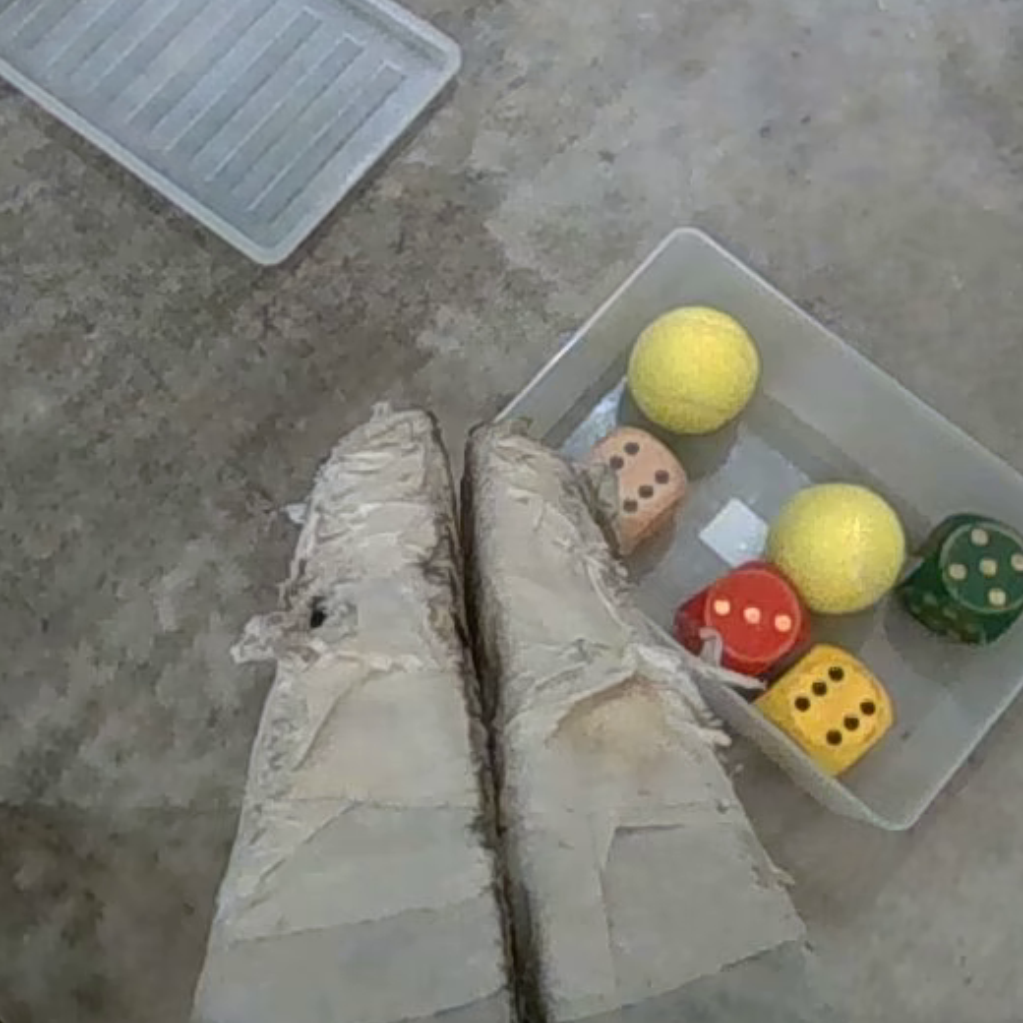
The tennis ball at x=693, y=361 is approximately 0.063 metres in width.
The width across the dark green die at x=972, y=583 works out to 0.054 metres.
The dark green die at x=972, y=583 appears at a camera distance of 0.599 metres.
